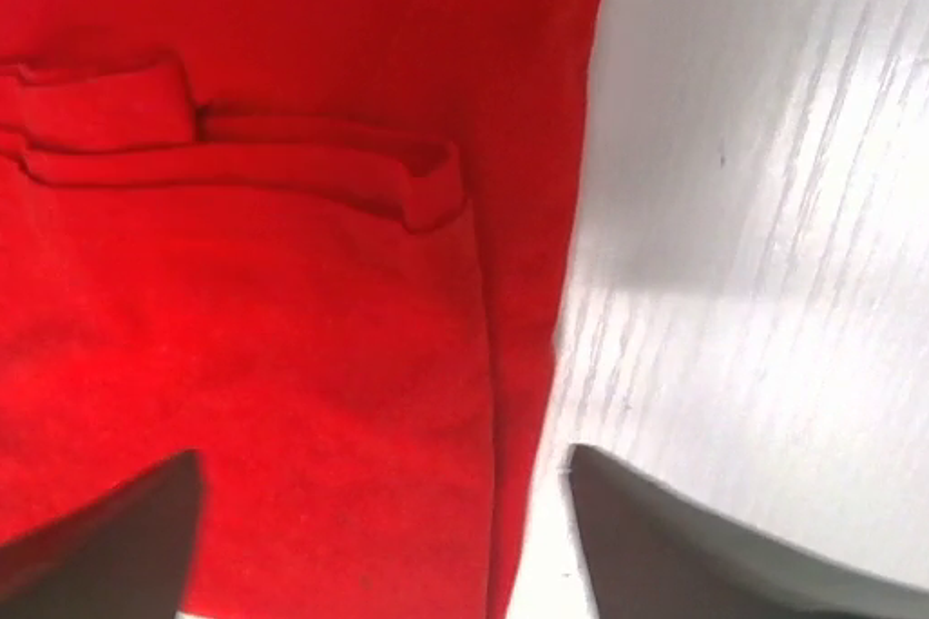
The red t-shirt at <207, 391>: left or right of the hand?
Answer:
left
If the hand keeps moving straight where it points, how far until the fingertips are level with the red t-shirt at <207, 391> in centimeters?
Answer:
6.2
